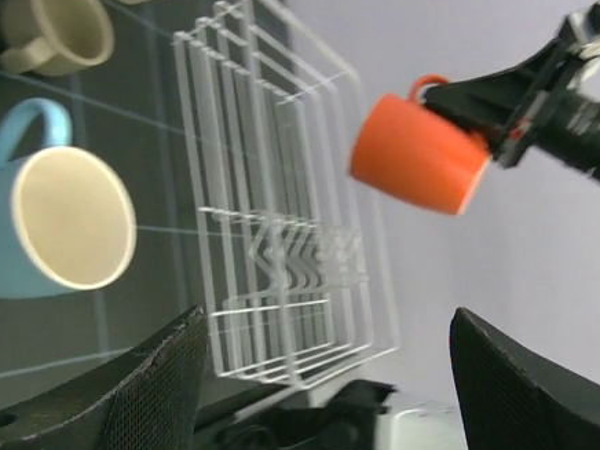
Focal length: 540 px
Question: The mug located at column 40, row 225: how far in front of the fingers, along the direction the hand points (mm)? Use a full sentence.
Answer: The along-axis distance from the fingertips to the mug located at column 40, row 225 works out to 169 millimetres.

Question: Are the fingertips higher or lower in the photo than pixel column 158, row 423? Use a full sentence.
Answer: In the photo, the fingertips appear higher than pixel column 158, row 423.

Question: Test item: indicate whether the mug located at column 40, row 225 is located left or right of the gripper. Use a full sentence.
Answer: Aligning the TCP with the mug located at column 40, row 225 requires a shift to the left.

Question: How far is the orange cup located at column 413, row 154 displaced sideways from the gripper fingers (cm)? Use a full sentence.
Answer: Measured sideways from the fingers, the position of the orange cup located at column 413, row 154 is 6.3 centimetres right.

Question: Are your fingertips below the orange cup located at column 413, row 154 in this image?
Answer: Yes.

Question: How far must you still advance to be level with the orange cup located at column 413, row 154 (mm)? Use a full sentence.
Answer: Along where the gripper points, the separation between its tips and the orange cup located at column 413, row 154 is 254 millimetres.

